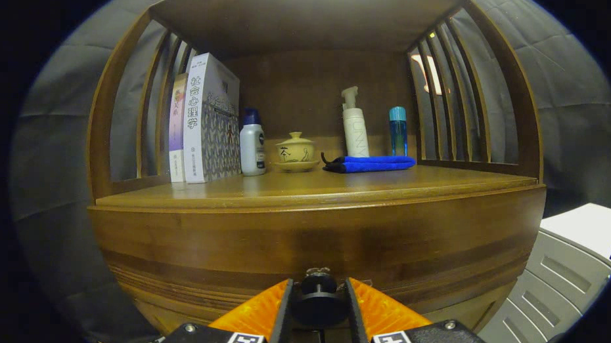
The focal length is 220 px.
If I'm looking through this camera, how far away is the folded blue cloth at (x=372, y=162)?
A: 0.696m B: 1.483m C: 0.327m D: 0.153m
C: 0.327m
How much extra depth does the lidded tea cup at (x=296, y=151) have over the dark round drawer knob at (x=318, y=300)?
A: 0.064m B: 0.267m C: 0.031m D: 0.130m
B: 0.267m
Distance of the pump bottle at (x=355, y=127) relative to the blue bottle at (x=398, y=132)?
A: 0.020m B: 0.088m C: 0.042m D: 0.185m
B: 0.088m
Which is nearest the camera out of the small white bottle at (x=252, y=147) and the point at (x=258, y=194)?
A: the small white bottle at (x=252, y=147) B: the point at (x=258, y=194)
B: the point at (x=258, y=194)
From the camera's viewpoint, is the countertop stand books at (x=204, y=120) closer in than the blue bottle at (x=398, y=132)?
A: No B: Yes
B: Yes
Of the pump bottle at (x=355, y=127) and the point at (x=205, y=69), which is a longer way from the camera?
A: the point at (x=205, y=69) B: the pump bottle at (x=355, y=127)
B: the pump bottle at (x=355, y=127)
